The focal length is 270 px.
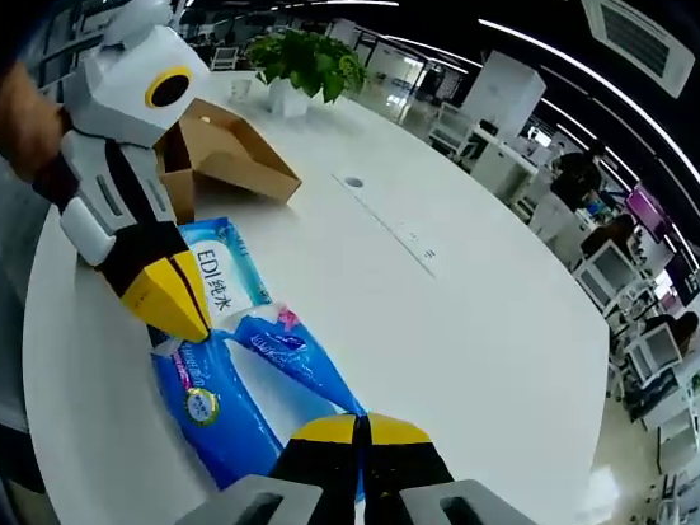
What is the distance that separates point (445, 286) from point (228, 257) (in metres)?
0.30

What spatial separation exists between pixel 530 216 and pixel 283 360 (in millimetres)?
3053

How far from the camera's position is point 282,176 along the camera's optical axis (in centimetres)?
33.8

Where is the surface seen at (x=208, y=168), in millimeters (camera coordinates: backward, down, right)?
(-258, -108, -157)

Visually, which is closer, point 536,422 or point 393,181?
point 536,422

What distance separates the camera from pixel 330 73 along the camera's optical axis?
60.9 cm

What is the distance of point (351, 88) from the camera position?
0.70m

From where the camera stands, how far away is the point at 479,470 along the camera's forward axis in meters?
0.19

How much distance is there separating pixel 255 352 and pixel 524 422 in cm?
34.0

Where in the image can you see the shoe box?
[228,151]

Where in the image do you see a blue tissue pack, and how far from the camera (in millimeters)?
(240,387), 116 millimeters

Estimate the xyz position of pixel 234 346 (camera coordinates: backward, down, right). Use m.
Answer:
(-0.124, 0.042, -0.060)

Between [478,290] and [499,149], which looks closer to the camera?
[478,290]

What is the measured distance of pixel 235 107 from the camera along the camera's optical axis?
71.6cm

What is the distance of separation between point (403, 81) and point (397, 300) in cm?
621.1

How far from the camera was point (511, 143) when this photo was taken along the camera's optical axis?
4152mm

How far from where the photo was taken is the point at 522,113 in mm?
4022

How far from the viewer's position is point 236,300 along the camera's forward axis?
0.732 feet

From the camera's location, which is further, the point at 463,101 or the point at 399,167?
the point at 463,101
